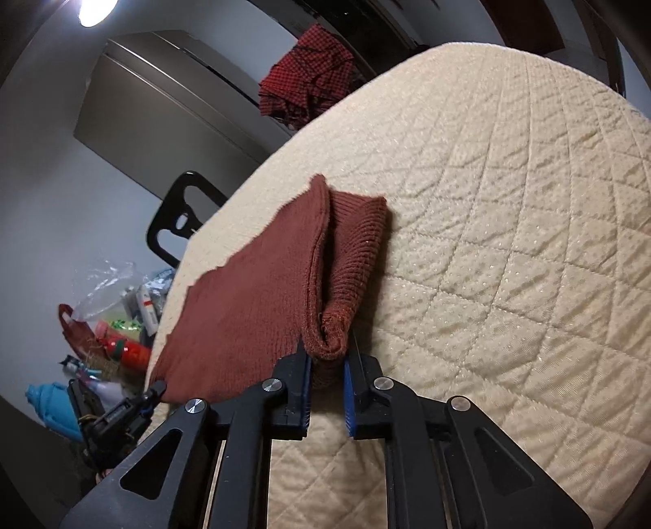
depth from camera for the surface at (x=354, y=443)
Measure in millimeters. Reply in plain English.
Estimated at 106 mm.

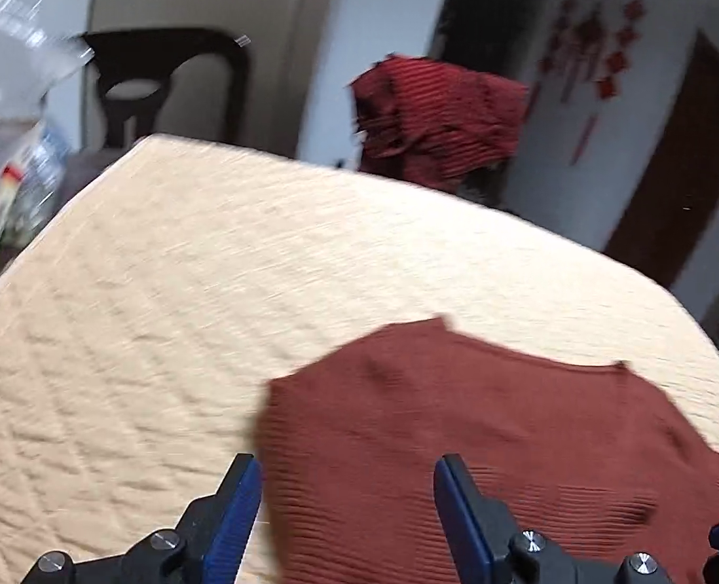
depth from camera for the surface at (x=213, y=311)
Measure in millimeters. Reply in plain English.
Estimated at 242 mm.

